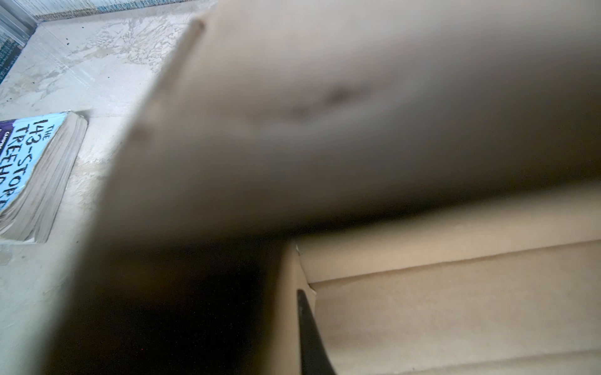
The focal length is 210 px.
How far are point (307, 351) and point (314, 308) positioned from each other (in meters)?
0.099

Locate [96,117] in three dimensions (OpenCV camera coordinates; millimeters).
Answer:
(-227, -70, 248)

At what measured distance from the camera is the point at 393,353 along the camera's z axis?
0.135 meters

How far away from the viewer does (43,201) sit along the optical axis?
0.198m

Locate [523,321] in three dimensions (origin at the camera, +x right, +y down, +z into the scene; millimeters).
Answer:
(146, 82, 131)

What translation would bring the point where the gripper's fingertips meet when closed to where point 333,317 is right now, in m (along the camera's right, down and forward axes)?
(0.033, 0.039, 0.053)

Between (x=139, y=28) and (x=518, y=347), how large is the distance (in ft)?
1.617

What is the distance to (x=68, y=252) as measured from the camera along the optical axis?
0.191 m

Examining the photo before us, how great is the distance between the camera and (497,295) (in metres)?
0.139

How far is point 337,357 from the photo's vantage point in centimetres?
13.9

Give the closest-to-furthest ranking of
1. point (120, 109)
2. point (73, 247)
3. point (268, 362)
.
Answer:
1. point (268, 362)
2. point (73, 247)
3. point (120, 109)

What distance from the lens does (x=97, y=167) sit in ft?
0.725

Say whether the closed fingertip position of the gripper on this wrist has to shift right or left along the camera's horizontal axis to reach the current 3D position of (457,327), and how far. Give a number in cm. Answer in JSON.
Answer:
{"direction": "right", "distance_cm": 11.0}

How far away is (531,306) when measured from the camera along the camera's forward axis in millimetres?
133

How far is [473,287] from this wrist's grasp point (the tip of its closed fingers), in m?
0.137

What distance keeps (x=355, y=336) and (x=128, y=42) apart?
415 mm

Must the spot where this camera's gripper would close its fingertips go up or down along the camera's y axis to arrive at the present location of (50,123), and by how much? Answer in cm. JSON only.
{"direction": "up", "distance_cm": 10.8}

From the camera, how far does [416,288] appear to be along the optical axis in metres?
0.147

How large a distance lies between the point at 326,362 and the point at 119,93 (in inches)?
12.96

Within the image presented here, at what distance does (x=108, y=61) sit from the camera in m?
0.284

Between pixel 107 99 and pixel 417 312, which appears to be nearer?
pixel 417 312

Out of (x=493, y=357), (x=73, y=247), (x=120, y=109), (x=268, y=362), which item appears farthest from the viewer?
(x=120, y=109)

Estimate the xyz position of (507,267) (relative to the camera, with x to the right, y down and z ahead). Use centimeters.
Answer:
(15.0, 5.6, 14.3)

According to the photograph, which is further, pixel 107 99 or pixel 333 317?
pixel 107 99

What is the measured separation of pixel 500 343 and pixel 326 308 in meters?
0.106

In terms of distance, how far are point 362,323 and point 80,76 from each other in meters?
0.421

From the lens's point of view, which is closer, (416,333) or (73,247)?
(416,333)
